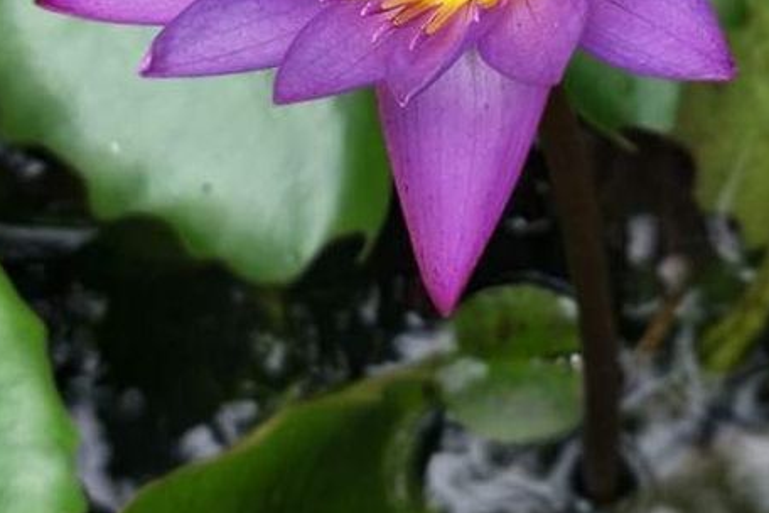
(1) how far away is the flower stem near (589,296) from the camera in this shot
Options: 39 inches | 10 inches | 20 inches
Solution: 20 inches
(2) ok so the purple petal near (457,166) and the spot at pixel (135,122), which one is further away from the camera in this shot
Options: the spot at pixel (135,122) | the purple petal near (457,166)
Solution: the spot at pixel (135,122)
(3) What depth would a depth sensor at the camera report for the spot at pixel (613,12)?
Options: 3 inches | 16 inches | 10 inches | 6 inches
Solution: 16 inches
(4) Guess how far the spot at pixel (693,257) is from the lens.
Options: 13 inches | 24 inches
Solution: 24 inches
